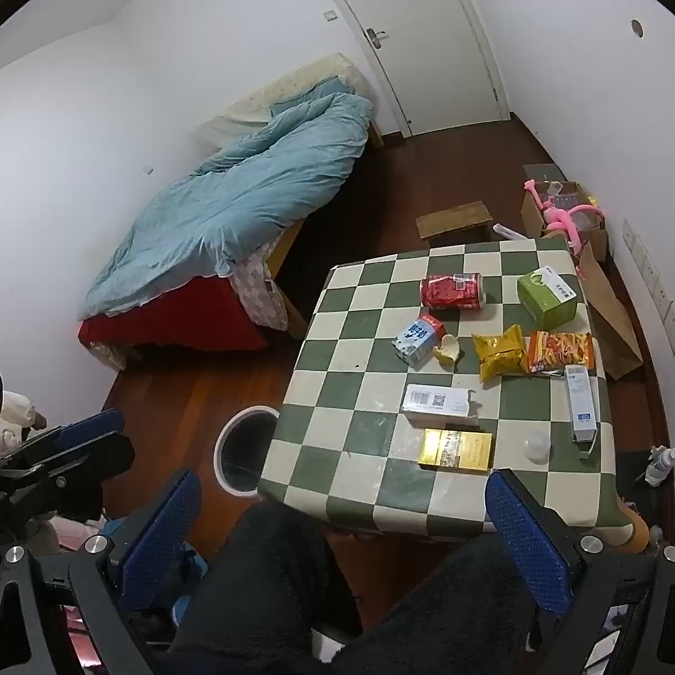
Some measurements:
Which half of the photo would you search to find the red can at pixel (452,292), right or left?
Right
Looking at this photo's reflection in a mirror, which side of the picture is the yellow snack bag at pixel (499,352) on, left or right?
Left
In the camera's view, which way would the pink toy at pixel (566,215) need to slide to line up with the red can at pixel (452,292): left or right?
Left
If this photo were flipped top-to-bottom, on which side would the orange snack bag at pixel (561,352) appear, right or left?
Right
